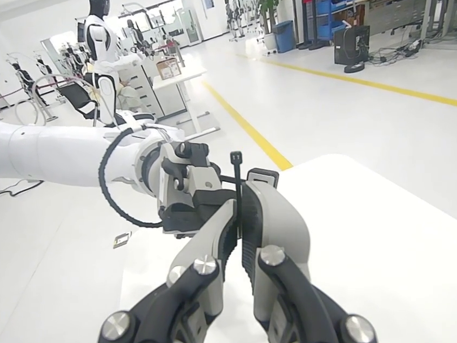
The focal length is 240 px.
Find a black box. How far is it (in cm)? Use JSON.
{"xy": [350, 43], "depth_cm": 312.1}
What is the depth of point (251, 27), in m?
5.67
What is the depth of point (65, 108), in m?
4.63
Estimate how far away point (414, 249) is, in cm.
38.9
